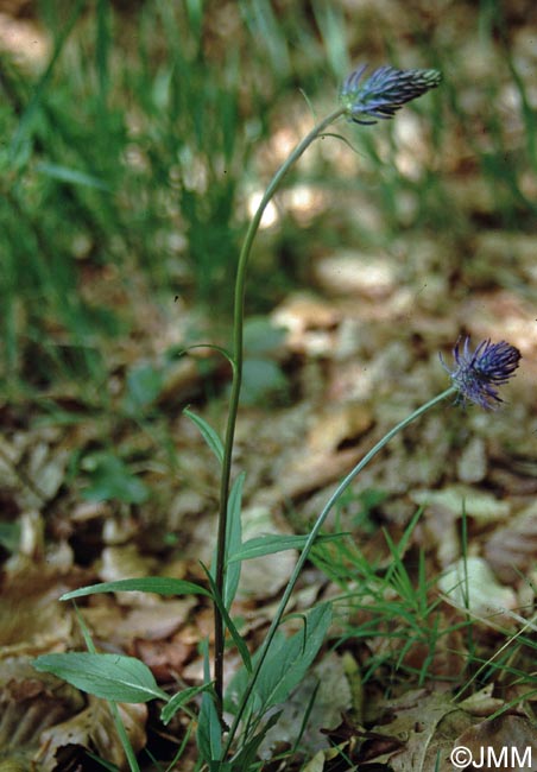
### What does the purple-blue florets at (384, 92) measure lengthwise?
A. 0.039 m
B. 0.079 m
A.

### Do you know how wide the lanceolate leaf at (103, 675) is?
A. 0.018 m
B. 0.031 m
A.

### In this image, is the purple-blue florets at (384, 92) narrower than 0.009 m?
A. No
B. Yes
A.

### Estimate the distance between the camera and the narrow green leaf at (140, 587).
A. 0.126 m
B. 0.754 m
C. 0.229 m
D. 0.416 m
D.

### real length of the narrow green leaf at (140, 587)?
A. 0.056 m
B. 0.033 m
A.

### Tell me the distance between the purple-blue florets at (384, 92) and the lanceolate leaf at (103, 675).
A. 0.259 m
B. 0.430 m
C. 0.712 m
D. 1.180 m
A.

